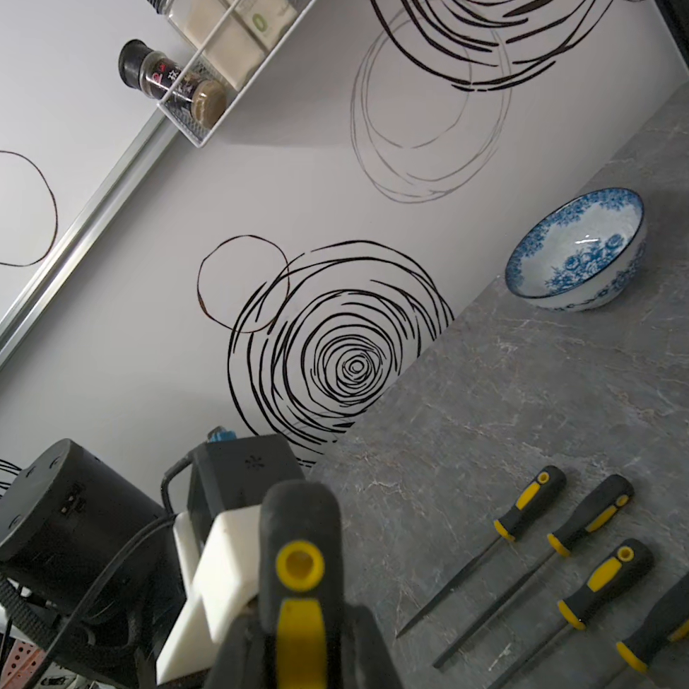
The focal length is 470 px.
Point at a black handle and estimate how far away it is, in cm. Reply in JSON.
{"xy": [612, 495], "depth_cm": 30.2}
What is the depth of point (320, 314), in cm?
63.1
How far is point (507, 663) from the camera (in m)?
0.305
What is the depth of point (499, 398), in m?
0.448
